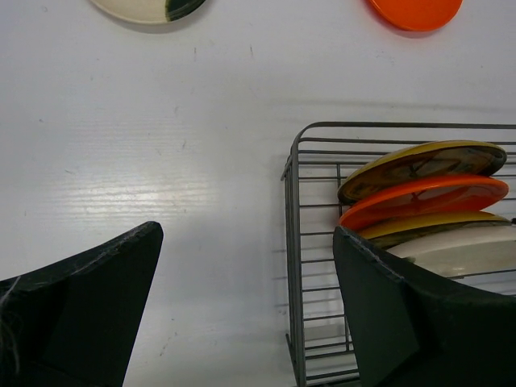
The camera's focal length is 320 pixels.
Hey, quick one: is the orange plate at (463, 193) or the dish rack at (321, 160) farther from the gripper's fingertips?
Options: the dish rack | the orange plate
the dish rack
Is the gripper located right or left of the yellow patterned plate at (441, 157) in the camera view?
Options: left | right
left
To end up at the dish rack at (321, 160), does the yellow patterned plate at (441, 157) have to move farther from the camera or closer to it?
Options: farther | closer
farther
